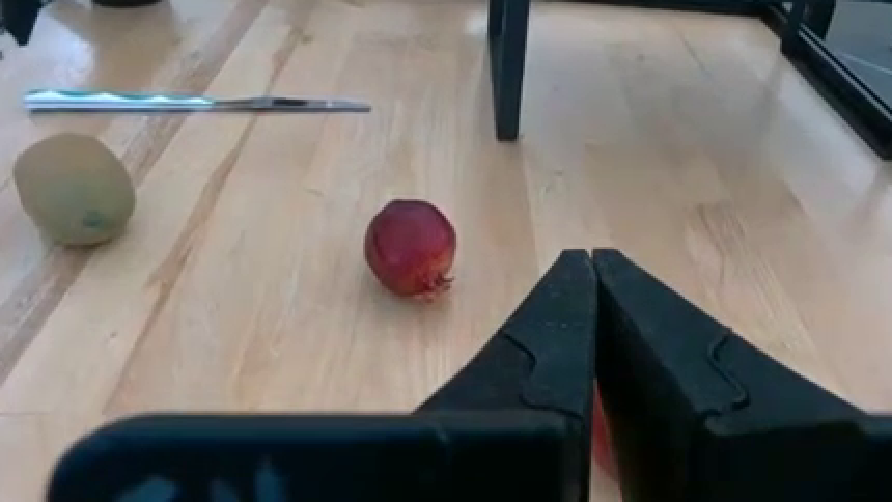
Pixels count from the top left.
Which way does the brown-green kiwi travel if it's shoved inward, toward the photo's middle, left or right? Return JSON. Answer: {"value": "right"}
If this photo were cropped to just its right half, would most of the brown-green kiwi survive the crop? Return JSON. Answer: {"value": "no"}
